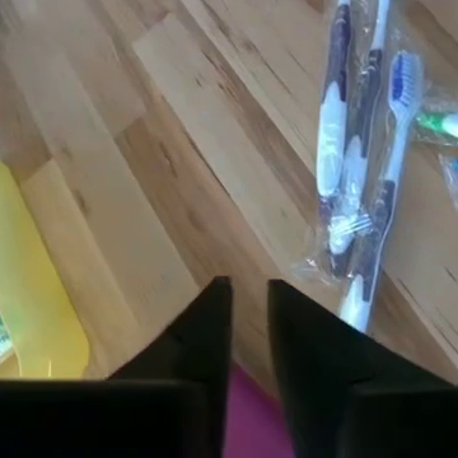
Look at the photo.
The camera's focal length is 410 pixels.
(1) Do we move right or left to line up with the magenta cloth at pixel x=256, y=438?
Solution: right
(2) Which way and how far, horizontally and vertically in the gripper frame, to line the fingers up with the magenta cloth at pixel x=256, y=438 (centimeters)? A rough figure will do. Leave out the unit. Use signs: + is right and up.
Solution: (1, -11)
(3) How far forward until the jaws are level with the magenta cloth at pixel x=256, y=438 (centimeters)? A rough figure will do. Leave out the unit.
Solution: 6
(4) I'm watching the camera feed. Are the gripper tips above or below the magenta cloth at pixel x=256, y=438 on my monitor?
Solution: above
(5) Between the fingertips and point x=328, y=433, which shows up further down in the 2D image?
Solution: point x=328, y=433
